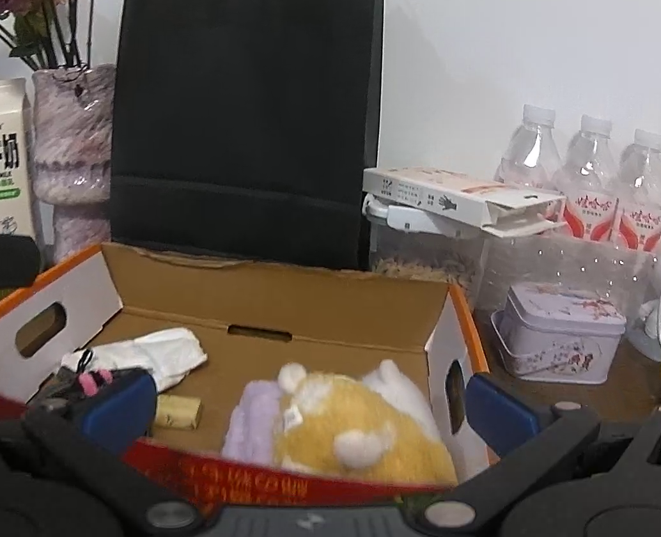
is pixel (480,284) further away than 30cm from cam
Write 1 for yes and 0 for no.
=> 1
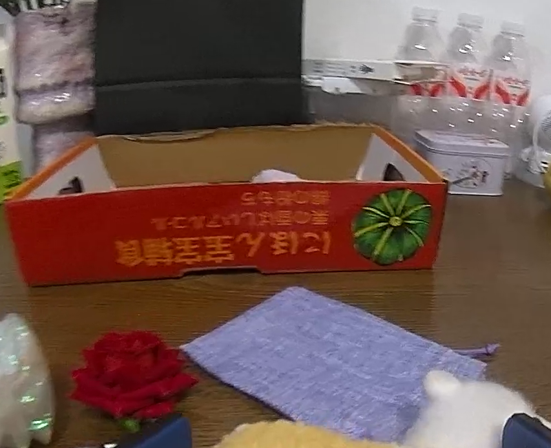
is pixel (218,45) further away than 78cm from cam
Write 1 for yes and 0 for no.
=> 0
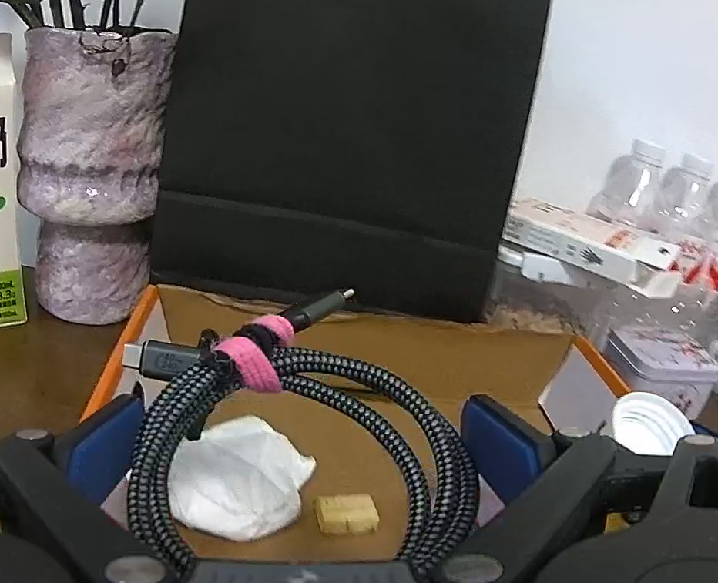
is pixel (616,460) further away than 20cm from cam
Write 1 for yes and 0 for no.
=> 0
